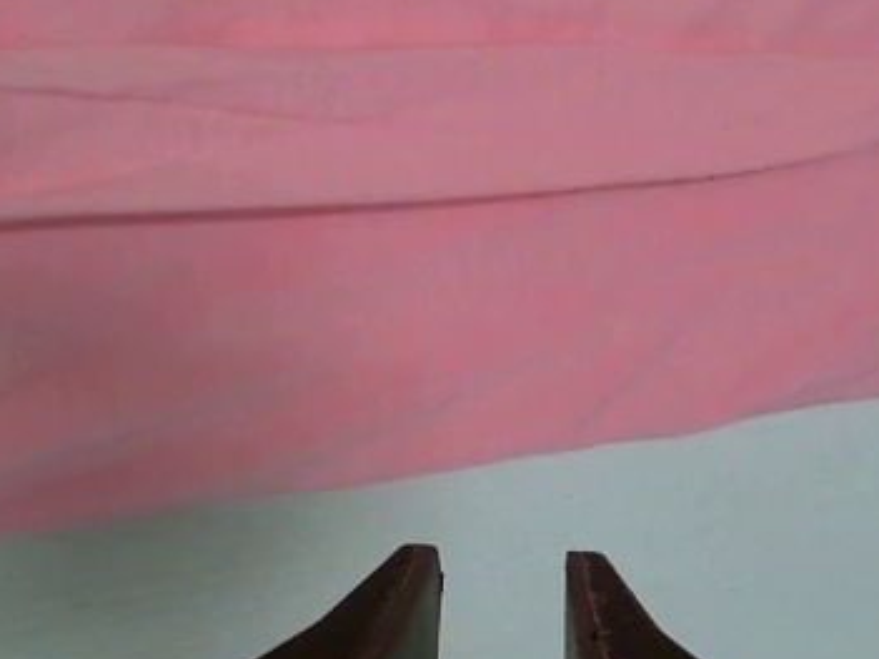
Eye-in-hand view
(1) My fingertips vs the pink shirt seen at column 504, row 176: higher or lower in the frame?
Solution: Lower.
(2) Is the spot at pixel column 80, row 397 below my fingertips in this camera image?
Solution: No.
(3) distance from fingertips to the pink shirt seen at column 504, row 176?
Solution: 112 millimeters.
